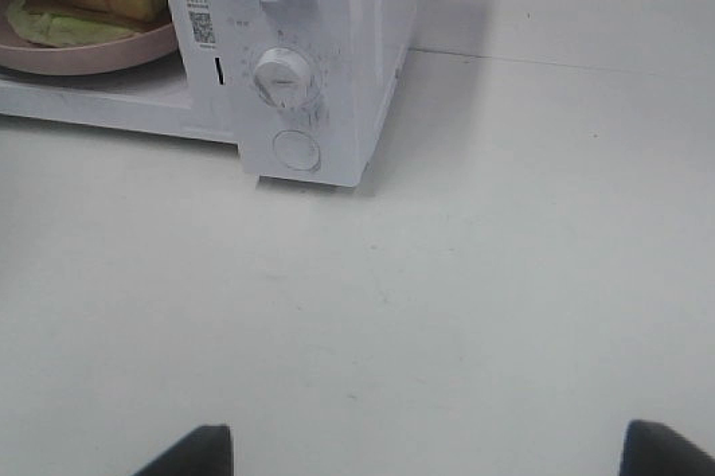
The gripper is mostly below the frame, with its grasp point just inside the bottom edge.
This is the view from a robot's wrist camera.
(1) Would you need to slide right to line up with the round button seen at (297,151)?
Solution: no
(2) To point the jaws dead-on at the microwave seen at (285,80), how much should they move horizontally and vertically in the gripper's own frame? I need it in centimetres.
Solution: 8.5 cm to the left and 4.8 cm up
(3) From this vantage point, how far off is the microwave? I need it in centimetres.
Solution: about 43.9 cm
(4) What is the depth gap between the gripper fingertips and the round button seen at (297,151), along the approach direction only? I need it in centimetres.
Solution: about 40.8 cm
